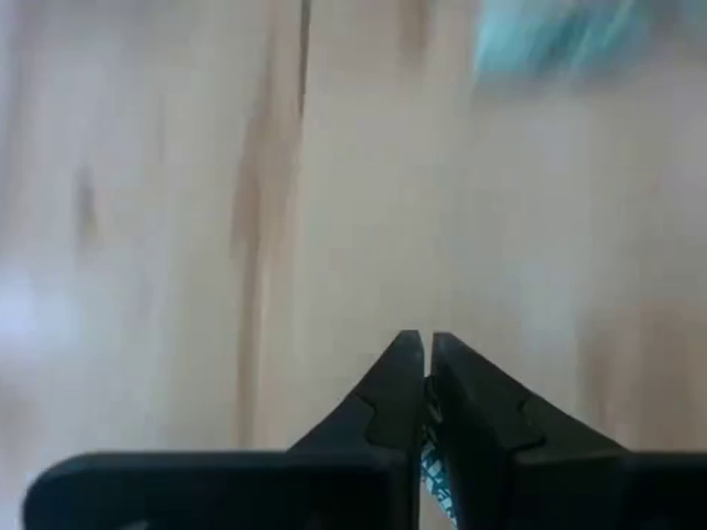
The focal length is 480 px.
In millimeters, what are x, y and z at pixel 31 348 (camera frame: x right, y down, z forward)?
(-114, 30, 176)

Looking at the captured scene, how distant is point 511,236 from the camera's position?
13.9 centimetres

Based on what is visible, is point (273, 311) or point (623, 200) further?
point (273, 311)

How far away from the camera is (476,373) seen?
0.266ft

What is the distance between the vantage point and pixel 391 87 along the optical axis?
15.8 centimetres

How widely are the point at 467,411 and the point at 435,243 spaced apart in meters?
0.078

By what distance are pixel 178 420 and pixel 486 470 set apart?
12.0 centimetres

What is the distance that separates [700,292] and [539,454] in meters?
0.101

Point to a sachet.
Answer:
(435, 479)

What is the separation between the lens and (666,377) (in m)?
0.122

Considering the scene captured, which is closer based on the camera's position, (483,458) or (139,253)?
(483,458)

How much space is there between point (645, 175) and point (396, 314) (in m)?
0.083

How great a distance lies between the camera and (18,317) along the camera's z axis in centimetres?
18.0

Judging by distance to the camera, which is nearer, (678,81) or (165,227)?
(678,81)

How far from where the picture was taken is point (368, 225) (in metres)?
0.151

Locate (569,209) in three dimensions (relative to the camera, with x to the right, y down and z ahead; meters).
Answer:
(0.063, -0.016, 0.136)

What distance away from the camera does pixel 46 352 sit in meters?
0.174

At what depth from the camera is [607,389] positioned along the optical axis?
4.92 inches
